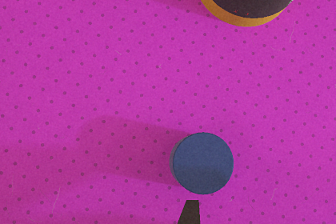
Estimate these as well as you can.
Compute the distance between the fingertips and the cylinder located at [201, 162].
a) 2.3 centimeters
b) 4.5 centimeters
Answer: b)
